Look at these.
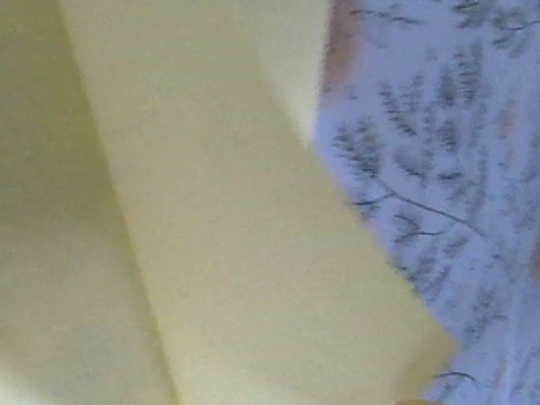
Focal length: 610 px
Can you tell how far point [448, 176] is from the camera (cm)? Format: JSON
{"result_cm": 20.2}

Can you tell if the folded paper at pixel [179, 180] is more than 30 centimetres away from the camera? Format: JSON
{"result": false}

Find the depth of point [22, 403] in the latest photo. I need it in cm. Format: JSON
{"result_cm": 9.9}

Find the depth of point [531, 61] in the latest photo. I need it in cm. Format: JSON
{"result_cm": 23.1}

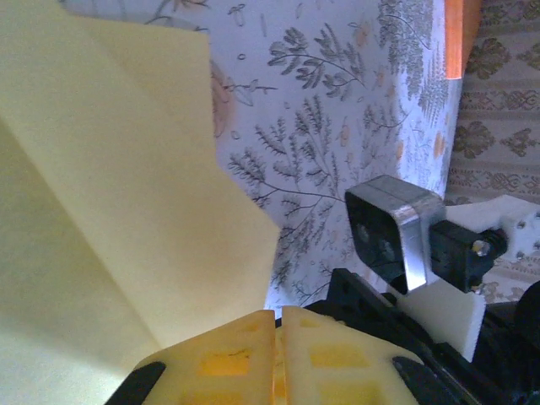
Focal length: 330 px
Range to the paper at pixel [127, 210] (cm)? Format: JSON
{"result_cm": 9.8}

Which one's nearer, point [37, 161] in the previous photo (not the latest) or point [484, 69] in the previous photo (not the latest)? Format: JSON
{"result": "point [37, 161] in the previous photo (not the latest)"}

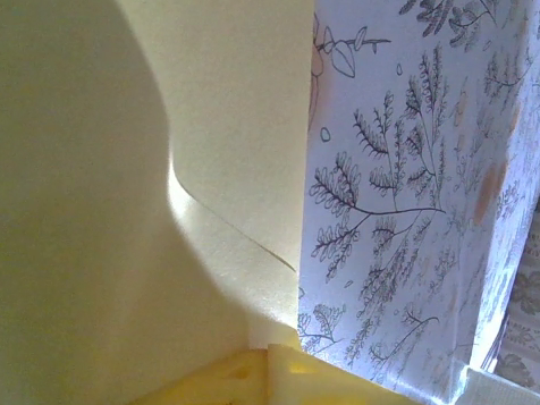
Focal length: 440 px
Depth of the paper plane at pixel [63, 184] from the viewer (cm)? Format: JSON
{"result_cm": 5.0}

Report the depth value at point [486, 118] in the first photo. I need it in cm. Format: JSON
{"result_cm": 21.3}

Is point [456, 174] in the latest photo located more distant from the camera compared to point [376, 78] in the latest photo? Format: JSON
{"result": true}

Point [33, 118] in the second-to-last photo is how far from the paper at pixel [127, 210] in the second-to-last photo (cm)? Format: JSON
{"result_cm": 3.4}

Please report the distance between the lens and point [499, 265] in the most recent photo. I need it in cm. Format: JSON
{"result_cm": 41.2}

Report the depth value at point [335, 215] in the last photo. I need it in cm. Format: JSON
{"result_cm": 11.0}

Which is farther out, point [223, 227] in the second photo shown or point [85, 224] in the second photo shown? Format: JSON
{"result": "point [223, 227] in the second photo shown"}

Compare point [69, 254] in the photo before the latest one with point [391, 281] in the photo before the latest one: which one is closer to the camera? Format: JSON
{"result": "point [69, 254] in the photo before the latest one"}

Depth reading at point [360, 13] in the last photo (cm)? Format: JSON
{"result_cm": 9.5}

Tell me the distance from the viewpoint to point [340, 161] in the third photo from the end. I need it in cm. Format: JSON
{"result_cm": 15.3}

